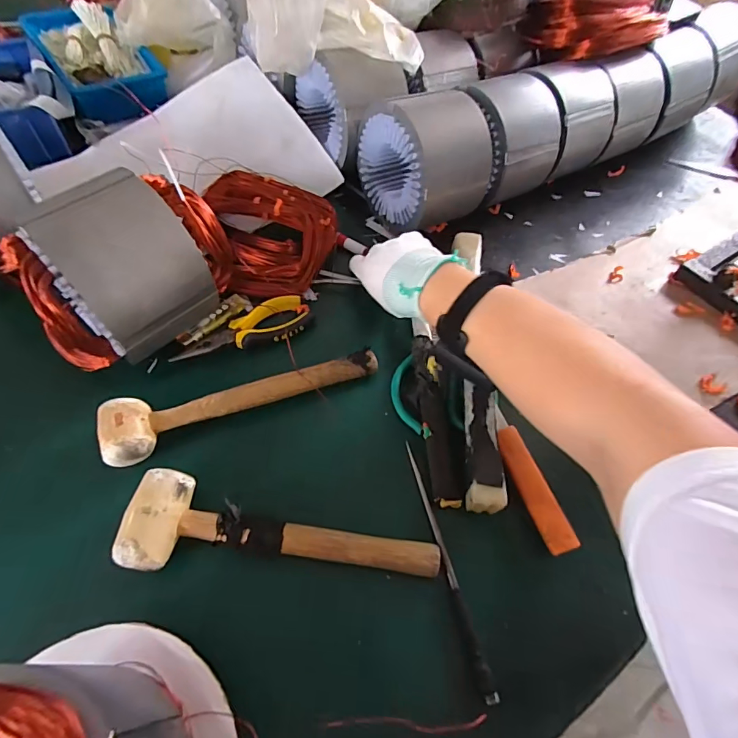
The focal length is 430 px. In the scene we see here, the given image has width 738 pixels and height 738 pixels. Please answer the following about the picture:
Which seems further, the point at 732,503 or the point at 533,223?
the point at 533,223

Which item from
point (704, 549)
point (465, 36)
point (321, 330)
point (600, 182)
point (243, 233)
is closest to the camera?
point (704, 549)

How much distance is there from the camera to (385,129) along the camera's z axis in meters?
0.522

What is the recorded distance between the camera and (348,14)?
1.776 ft

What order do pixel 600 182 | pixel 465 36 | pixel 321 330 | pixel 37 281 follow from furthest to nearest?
pixel 600 182 > pixel 465 36 > pixel 321 330 > pixel 37 281

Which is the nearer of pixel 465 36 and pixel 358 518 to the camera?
pixel 358 518

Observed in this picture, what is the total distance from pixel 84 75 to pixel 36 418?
21.15 inches

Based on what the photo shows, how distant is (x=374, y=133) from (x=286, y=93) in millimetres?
195

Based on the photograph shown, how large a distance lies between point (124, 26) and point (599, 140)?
0.711m

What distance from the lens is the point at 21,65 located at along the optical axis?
636 millimetres

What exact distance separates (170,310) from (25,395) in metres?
0.177

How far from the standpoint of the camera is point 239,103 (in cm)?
62.2

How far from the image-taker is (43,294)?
343 mm

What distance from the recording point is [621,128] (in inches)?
25.50

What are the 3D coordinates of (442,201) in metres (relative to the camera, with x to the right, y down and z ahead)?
(0.100, -0.228, 0.586)

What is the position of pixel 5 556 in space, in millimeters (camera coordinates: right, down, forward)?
(-317, 164, 375)

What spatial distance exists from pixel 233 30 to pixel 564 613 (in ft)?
2.941

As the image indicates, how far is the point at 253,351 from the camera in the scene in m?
0.477

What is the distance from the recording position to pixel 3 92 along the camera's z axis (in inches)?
21.74

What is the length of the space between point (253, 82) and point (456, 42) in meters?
0.316

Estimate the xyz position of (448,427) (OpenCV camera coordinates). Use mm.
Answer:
(77, 57, 416)

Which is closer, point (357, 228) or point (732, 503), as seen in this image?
point (732, 503)

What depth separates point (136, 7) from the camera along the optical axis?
1.944 ft
